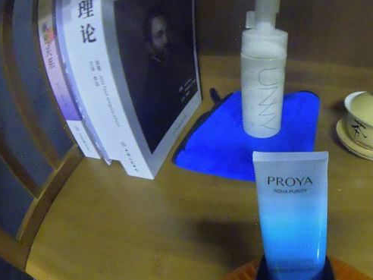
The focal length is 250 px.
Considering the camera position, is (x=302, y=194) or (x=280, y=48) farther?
(x=280, y=48)

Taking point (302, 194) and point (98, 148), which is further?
point (98, 148)

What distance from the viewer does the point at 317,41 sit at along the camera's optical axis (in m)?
0.25

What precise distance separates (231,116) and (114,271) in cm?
22.1

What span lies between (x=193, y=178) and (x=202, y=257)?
9.4 cm

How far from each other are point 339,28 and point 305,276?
29.2 centimetres

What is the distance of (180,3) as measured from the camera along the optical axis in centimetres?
23.7

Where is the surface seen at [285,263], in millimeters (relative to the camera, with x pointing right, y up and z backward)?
(43, -71, -101)

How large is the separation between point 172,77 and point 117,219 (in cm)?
17.4

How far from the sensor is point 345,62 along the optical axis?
251 millimetres

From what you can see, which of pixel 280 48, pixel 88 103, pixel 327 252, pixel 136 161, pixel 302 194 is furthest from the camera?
pixel 136 161

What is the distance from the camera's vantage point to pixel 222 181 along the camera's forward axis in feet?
0.78

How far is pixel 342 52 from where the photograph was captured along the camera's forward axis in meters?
0.24

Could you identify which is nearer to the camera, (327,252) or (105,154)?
(327,252)

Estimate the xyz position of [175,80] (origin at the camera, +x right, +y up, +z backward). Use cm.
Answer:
(-1.6, 7.5, -27.9)

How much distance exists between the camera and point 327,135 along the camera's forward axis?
0.26m

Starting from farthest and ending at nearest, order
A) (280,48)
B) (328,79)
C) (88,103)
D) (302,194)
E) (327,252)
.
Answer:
1. (328,79)
2. (88,103)
3. (280,48)
4. (327,252)
5. (302,194)

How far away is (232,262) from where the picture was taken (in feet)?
0.55

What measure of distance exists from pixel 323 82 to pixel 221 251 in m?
0.27

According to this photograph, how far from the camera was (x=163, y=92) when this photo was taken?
258 millimetres

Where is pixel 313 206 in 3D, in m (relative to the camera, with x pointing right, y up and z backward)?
(0.054, -0.034, -0.096)

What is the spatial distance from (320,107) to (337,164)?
4.76 inches

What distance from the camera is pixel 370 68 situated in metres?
0.24
